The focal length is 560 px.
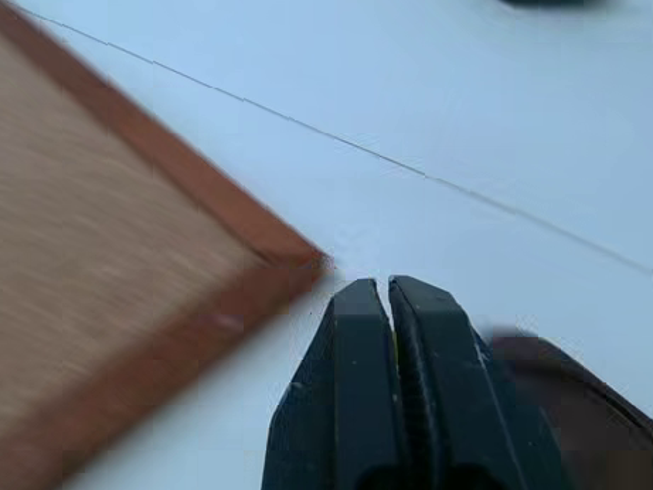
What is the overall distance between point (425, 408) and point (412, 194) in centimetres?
17.3

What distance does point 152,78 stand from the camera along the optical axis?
259 mm

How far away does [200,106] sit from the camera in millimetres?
249

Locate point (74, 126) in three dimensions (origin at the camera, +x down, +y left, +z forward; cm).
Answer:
(-4.8, 10.2, 22.5)

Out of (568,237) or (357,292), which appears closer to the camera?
(357,292)

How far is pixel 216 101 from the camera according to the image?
25.3 cm

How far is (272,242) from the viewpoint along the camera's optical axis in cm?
19.0

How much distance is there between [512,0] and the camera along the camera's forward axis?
36.5 centimetres

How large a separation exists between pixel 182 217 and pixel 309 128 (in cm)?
8.1

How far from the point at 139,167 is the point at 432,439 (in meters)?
0.178

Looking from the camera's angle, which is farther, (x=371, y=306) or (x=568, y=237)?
(x=568, y=237)

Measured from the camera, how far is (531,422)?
64 mm

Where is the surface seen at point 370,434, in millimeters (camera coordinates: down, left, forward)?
(21, -5, 61)

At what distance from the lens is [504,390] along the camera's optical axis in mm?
67

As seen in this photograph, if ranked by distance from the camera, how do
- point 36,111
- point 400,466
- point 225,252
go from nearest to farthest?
point 400,466
point 225,252
point 36,111

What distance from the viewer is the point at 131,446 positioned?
0.149 metres

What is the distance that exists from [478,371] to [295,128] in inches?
7.65
